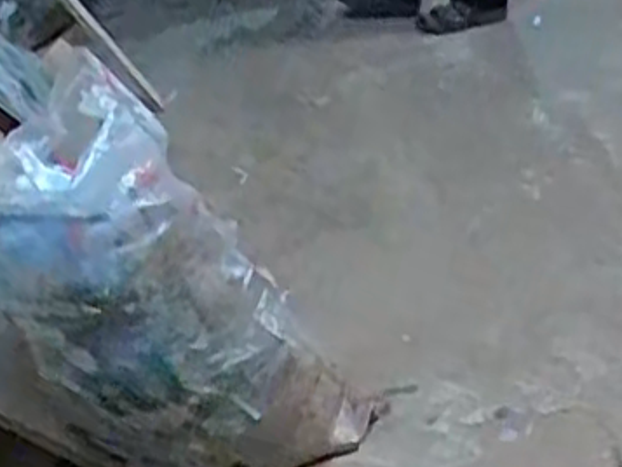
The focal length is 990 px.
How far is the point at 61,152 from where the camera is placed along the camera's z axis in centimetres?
168.4

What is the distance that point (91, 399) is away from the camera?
1.561m

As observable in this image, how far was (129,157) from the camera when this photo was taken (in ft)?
4.994

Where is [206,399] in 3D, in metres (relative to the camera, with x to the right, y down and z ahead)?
(-0.158, 0.253, 1.526)

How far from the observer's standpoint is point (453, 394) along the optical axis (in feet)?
5.803

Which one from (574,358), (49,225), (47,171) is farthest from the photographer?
(574,358)

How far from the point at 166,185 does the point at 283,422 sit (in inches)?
16.82

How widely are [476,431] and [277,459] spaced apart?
341 millimetres

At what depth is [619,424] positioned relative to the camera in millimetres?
1636

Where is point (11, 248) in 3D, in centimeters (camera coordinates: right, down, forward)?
(-42.3, 2.1, 145.0)

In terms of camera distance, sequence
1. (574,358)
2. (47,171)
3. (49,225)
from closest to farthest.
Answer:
(49,225), (47,171), (574,358)

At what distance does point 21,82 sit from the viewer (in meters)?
2.562

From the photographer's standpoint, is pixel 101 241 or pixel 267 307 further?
pixel 267 307

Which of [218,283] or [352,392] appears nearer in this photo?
[218,283]

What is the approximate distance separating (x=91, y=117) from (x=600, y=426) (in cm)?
97.2

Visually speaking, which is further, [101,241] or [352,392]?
[352,392]

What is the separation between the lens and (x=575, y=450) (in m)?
1.604

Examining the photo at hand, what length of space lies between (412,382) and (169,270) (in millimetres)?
564

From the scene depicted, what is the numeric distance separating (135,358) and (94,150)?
312 millimetres

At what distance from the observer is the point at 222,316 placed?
1523mm

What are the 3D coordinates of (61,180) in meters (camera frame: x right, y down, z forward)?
(-0.375, -0.080, 1.538)

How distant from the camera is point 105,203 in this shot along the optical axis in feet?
4.834

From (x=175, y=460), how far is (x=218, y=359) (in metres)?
0.202
